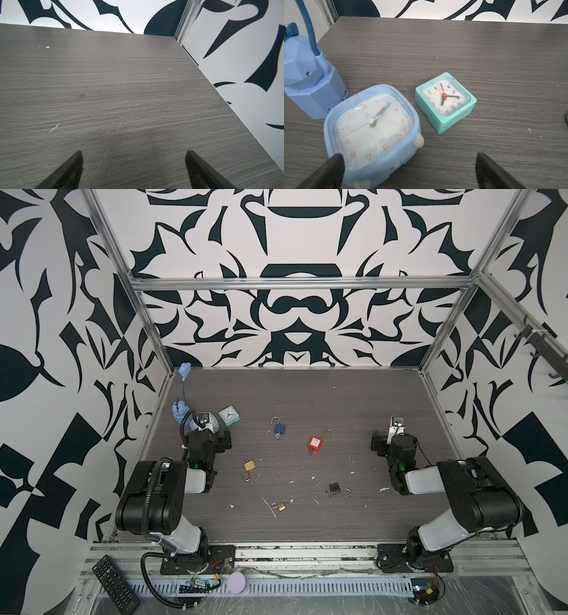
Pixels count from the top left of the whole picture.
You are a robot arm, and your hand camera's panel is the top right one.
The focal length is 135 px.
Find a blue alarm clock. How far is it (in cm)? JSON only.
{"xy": [371, 133], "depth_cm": 13.5}
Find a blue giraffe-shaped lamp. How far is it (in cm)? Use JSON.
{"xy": [303, 74], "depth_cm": 14.1}
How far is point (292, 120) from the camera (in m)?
0.190
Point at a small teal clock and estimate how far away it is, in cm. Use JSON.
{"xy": [445, 101], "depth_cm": 17.6}
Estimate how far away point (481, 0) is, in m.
0.377
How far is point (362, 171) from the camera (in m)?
0.109
